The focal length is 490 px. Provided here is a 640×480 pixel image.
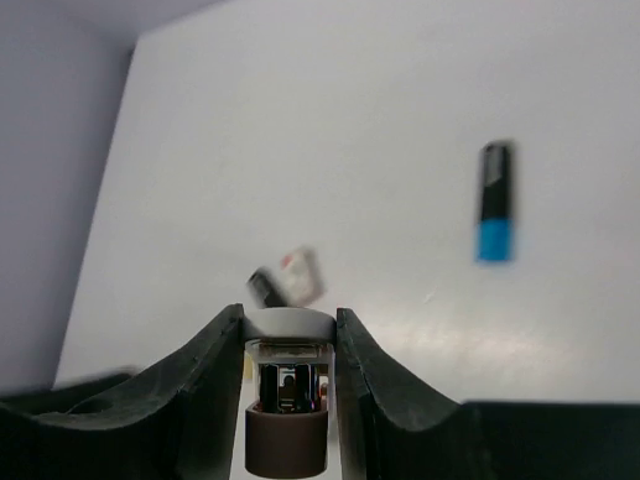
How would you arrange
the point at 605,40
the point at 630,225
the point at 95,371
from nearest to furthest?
1. the point at 630,225
2. the point at 605,40
3. the point at 95,371

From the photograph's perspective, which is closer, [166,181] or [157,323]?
[157,323]

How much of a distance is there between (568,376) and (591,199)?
135 millimetres

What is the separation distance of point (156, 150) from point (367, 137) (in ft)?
1.23

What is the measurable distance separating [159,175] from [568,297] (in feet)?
1.87

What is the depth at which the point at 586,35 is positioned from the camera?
410mm

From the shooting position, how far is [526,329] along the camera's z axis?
379mm

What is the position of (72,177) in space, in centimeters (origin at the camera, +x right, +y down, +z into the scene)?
(-42.3, -10.7, 81.8)

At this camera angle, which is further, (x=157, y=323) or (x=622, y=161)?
(x=157, y=323)

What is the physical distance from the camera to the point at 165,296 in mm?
643

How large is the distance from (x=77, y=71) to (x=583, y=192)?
802 mm

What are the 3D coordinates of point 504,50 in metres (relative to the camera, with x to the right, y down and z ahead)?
(0.167, -0.173, 0.449)

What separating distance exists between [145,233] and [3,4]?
0.42 metres

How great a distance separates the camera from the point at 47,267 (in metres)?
0.79

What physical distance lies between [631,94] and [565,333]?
19.1 cm

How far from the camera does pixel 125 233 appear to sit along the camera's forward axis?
0.73 meters

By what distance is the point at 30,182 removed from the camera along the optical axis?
30.13 inches

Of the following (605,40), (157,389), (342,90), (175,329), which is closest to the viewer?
(157,389)

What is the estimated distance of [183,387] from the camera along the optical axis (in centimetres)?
8.5

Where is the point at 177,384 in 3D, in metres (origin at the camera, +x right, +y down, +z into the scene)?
(-0.026, 0.026, 0.087)

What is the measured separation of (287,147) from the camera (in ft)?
1.89

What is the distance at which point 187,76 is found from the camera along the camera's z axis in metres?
0.74
